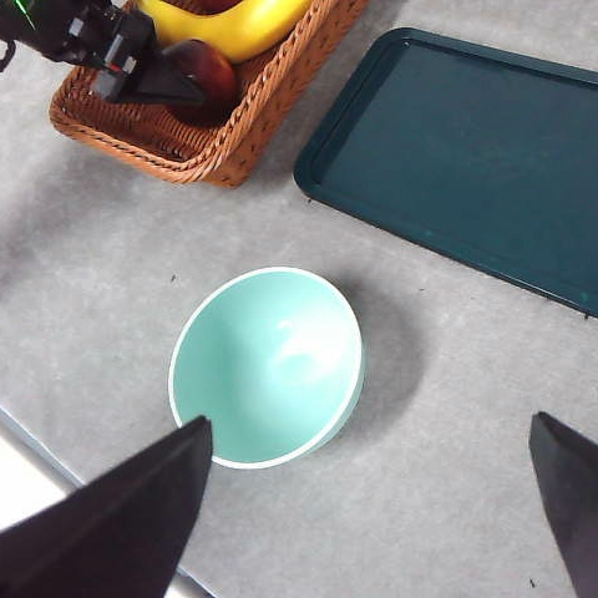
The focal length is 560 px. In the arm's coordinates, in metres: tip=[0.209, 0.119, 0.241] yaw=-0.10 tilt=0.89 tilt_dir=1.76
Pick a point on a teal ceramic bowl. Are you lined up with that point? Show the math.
Teal ceramic bowl: at (268, 360)
Where the gripper would land if it went straight down: (497, 524)
Error right in the picture: about -0.142 m
Error up in the picture: about 0.104 m
Picture right, in the arm's axes = (cos(yaw), sin(yaw)) = (cos(-0.10), sin(-0.10)) = (0.995, -0.100)
Picture up, in the arm's axes = (-sin(yaw), cos(yaw)) = (0.100, 0.995)
Move = error right * picture right + error up * picture up = -0.142 * (0.995, -0.100) + 0.104 * (0.100, 0.995) = (-0.131, 0.118) m
New position = tip + move = (0.209, 0.119) + (-0.131, 0.118) = (0.078, 0.237) m
Distance to move = sqrt((-0.131)^2 + 0.118^2) = 0.176 m
Lined up (within 0.02 m)? 0.176 >= 0.02, so no
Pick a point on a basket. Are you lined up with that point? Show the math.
Basket: at (265, 96)
Where the gripper would land if it went straight down: (497, 524)
Error right in the picture: about -0.127 m
Error up in the picture: about 0.278 m
Picture right, in the arm's axes = (cos(yaw), sin(yaw)) = (cos(-0.10), sin(-0.10)) = (0.995, -0.100)
Picture up, in the arm's axes = (-sin(yaw), cos(yaw)) = (0.100, 0.995)
Move = error right * picture right + error up * picture up = -0.127 * (0.995, -0.100) + 0.278 * (0.100, 0.995) = (-0.099, 0.289) m
New position = tip + move = (0.209, 0.119) + (-0.099, 0.289) = (0.110, 0.408) m
Distance to move = sqrt((-0.099)^2 + 0.289^2) = 0.305 m
Lined up (within 0.02 m)? 0.305 >= 0.02, so no
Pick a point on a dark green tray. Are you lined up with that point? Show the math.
Dark green tray: at (556, 177)
Where the gripper would land if it went straight down: (497, 524)
Error right in the picture: about 0.059 m
Error up in the picture: about 0.212 m
Picture right, in the arm's axes = (cos(yaw), sin(yaw)) = (cos(-0.10), sin(-0.10)) = (0.995, -0.100)
Picture up, in the arm's axes = (-sin(yaw), cos(yaw)) = (0.100, 0.995)
Move = error right * picture right + error up * picture up = 0.059 * (0.995, -0.100) + 0.212 * (0.100, 0.995) = (0.080, 0.205) m
New position = tip + move = (0.209, 0.119) + (0.080, 0.205) = (0.289, 0.324) m
Distance to move = sqrt(0.080^2 + 0.205^2) = 0.220 m
Lined up (within 0.02 m)? 0.220 >= 0.02, so no
